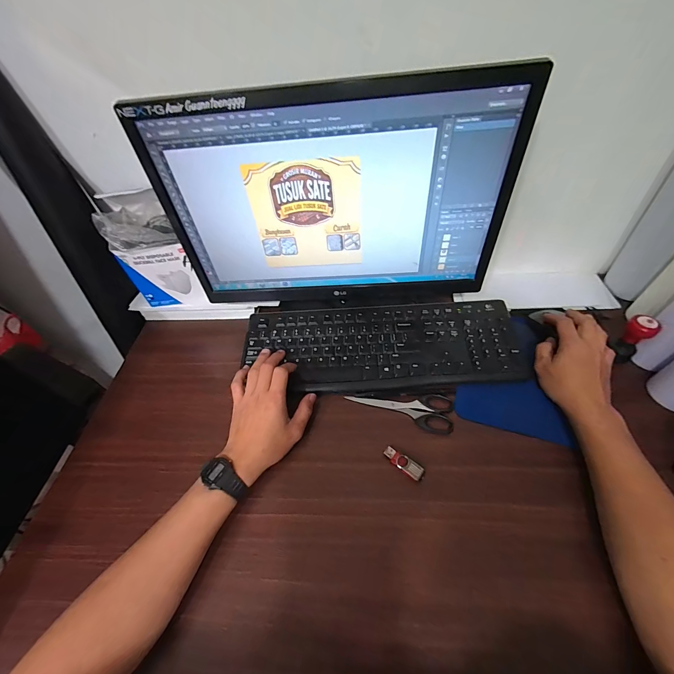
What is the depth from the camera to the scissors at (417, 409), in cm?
44.6
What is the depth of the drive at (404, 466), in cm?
39.2
